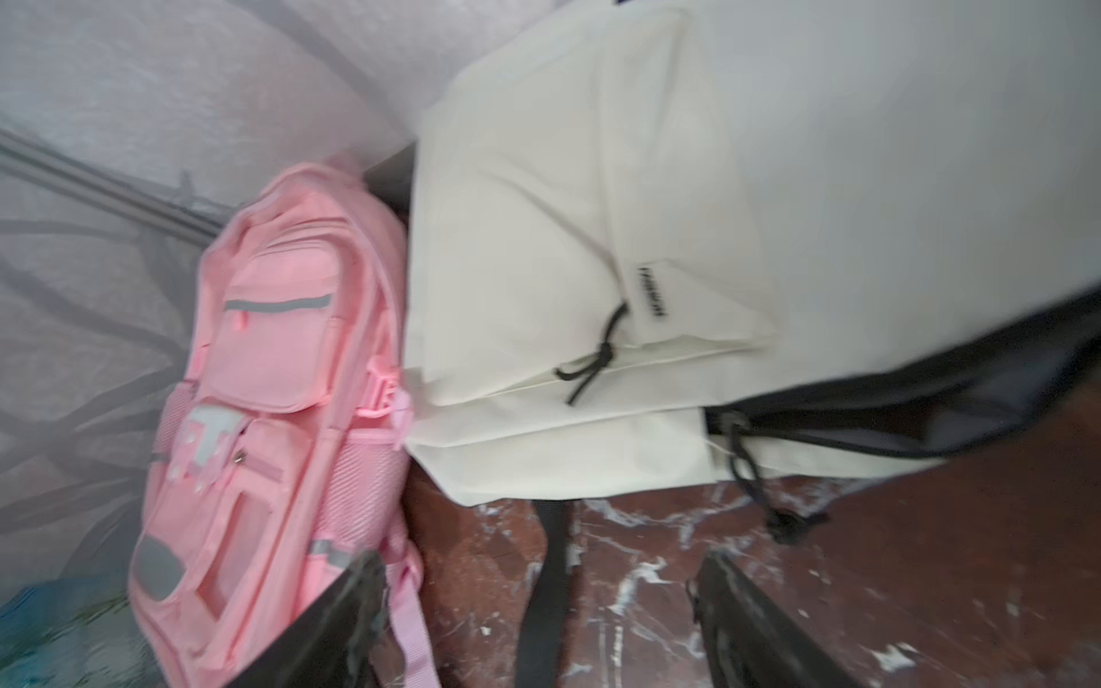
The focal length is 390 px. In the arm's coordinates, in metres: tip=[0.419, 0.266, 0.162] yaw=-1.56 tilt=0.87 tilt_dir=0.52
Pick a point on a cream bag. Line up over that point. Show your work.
Cream bag: at (594, 207)
Going straight down, the gripper lands at: (672, 505)
Error right in the picture ~ -0.028 m
Error up in the picture ~ 0.171 m
Picture right, in the arm's axes = (cos(yaw), sin(yaw)) = (cos(-1.56), sin(-1.56)) = (0.011, -1.000)
Picture up, in the arm's axes = (-sin(yaw), cos(yaw)) = (1.000, 0.011)
Move = error right * picture right + error up * picture up = -0.028 * (0.011, -1.000) + 0.171 * (1.000, 0.011) = (0.171, 0.030) m
Target = tip + move = (0.419, 0.266) + (0.171, 0.030) = (0.590, 0.296) m
Distance to move = sqrt(0.171**2 + 0.030**2) = 0.174 m
Lined up to begin with (within 0.02 m)? 0.174 >= 0.02, so no
